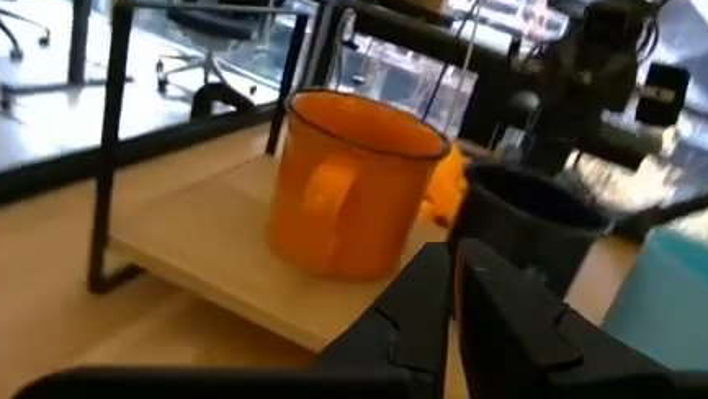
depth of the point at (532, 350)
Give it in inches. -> 2.5 inches
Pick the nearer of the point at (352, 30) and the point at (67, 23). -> the point at (352, 30)
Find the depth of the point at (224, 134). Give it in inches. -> 24.4 inches
